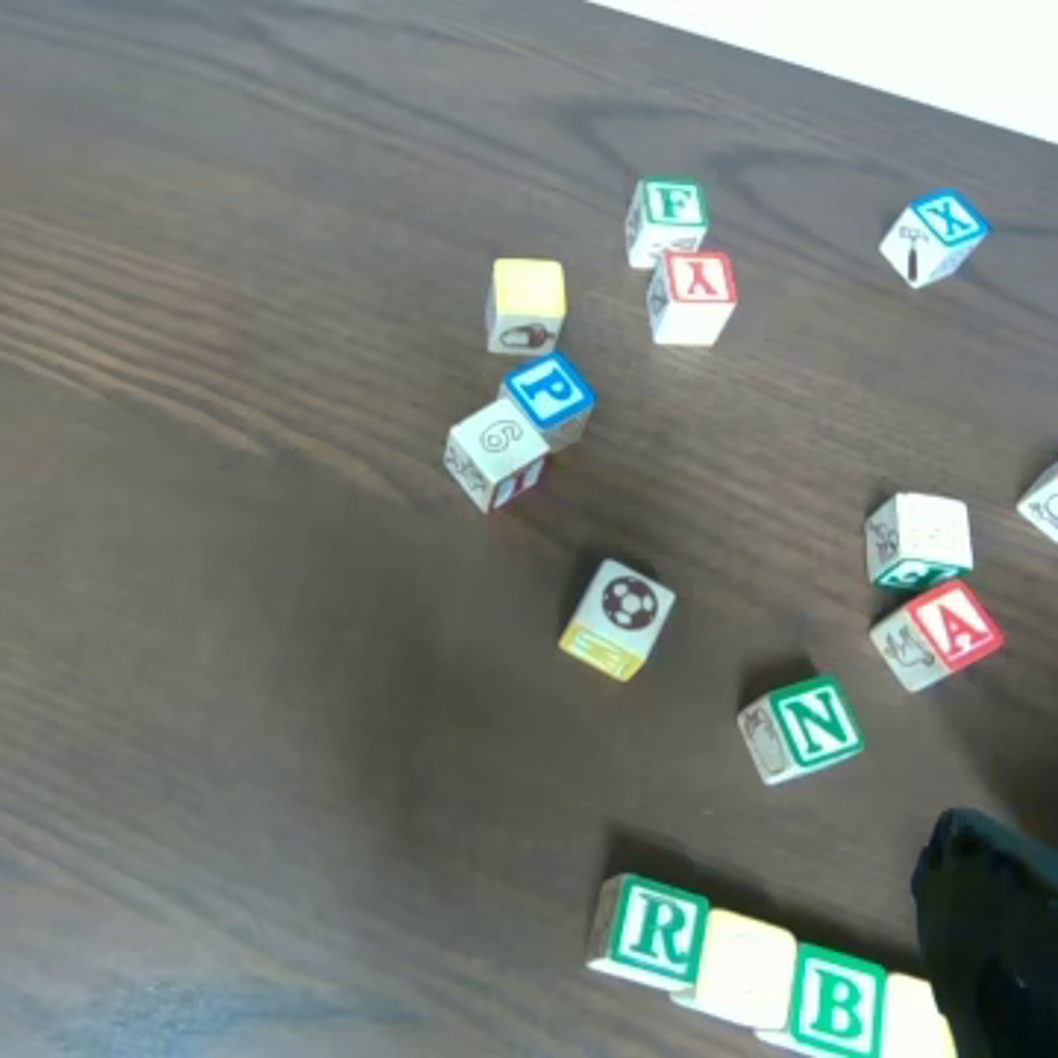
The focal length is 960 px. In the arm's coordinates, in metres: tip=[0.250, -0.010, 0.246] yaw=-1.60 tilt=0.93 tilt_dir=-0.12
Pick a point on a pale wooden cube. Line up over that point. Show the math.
Pale wooden cube: pixel (498, 445)
Going straight down, the gripper lands at: (351, 967)
Gap right in the picture ≈ 0.047 m
Gap up in the picture ≈ 0.189 m
Picture right, in the arm's axes = (cos(yaw), sin(yaw)) = (cos(-1.60), sin(-1.60)) = (-0.029, -1.000)
Picture up, in the arm's axes = (-sin(yaw), cos(yaw)) = (1.000, -0.029)
Move = gap right * picture right + gap up * picture up = 0.047 * (-0.029, -1.000) + 0.189 * (1.000, -0.029) = (0.188, -0.052) m
Target = tip + move = (0.250, -0.010) + (0.188, -0.052) = (0.438, -0.062) m
Length of the move = sqrt(0.188^2 + (-0.052)^2) = 0.195 m
Lined up already (within 0.02 m)? 0.195 >= 0.02, so no
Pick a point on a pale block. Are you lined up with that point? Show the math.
Pale block: pixel (621, 615)
Going straight down, the gripper lands at: (351, 967)
Gap right in the picture ≈ 0.093 m
Gap up in the picture ≈ 0.119 m
Picture right, in the arm's axes = (cos(yaw), sin(yaw)) = (cos(-1.60), sin(-1.60)) = (-0.029, -1.000)
Picture up, in the arm's axes = (-sin(yaw), cos(yaw)) = (1.000, -0.029)
Move = gap right * picture right + gap up * picture up = 0.093 * (-0.029, -1.000) + 0.119 * (1.000, -0.029) = (0.116, -0.096) m
Target = tip + move = (0.250, -0.010) + (0.116, -0.096) = (0.366, -0.106) m
Length of the move = sqrt(0.116^2 + (-0.096)^2) = 0.151 m
Lined up (within 0.02 m)? 0.151 >= 0.02, so no
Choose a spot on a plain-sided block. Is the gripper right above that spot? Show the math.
Plain-sided block: pixel (915, 527)
Going straight down, the gripper lands at: (351, 967)
Gap right in the picture ≈ 0.217 m
Gap up in the picture ≈ 0.161 m
Picture right, in the arm's axes = (cos(yaw), sin(yaw)) = (cos(-1.60), sin(-1.60)) = (-0.029, -1.000)
Picture up, in the arm's axes = (-sin(yaw), cos(yaw)) = (1.000, -0.029)
Move = gap right * picture right + gap up * picture up = 0.217 * (-0.029, -1.000) + 0.161 * (1.000, -0.029) = (0.155, -0.222) m
Target = tip + move = (0.250, -0.010) + (0.155, -0.222) = (0.405, -0.232) m
Length of the move = sqrt(0.155^2 + (-0.222)^2) = 0.271 m
Lined up (within 0.02 m)? 0.271 >= 0.02, so no
